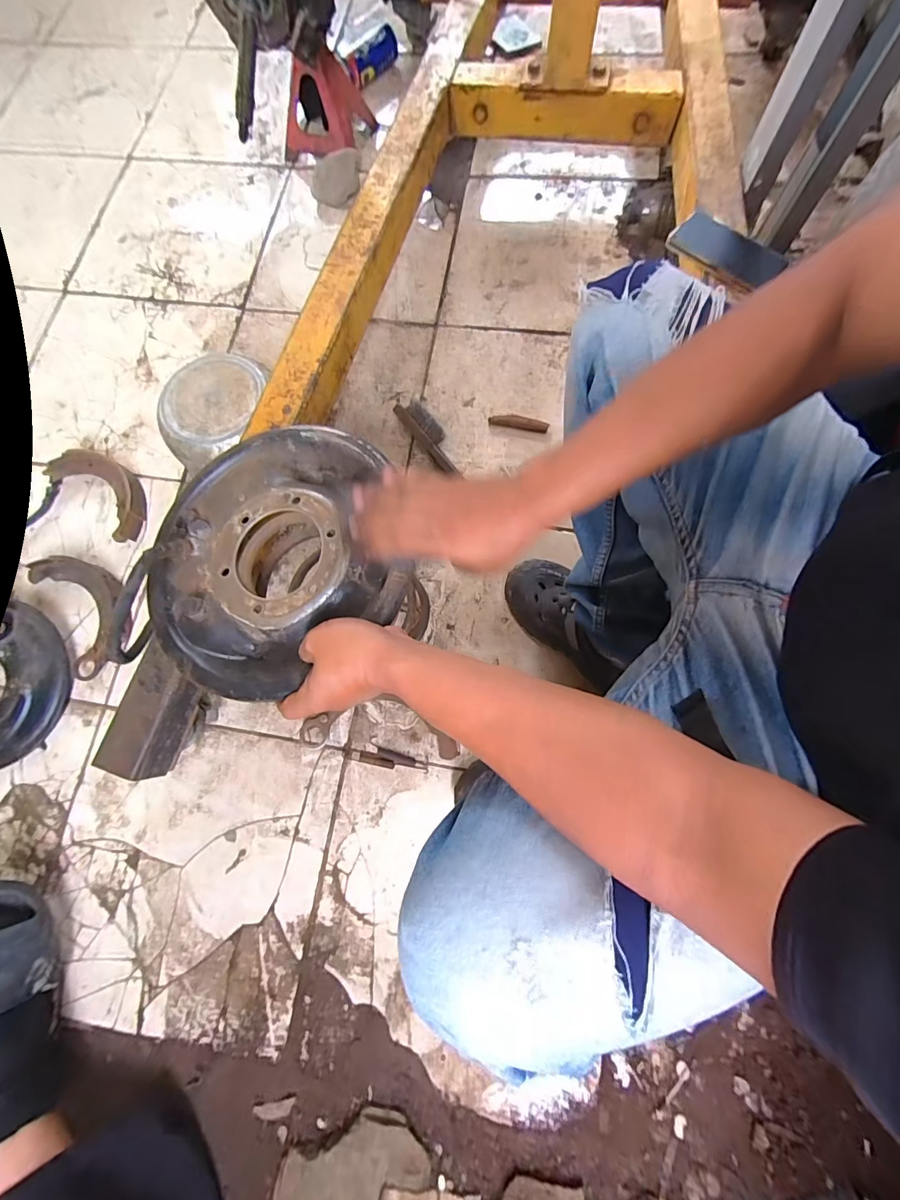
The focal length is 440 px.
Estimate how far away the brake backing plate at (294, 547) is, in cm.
41.5
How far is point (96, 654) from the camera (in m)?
0.712
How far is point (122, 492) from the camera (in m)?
0.772
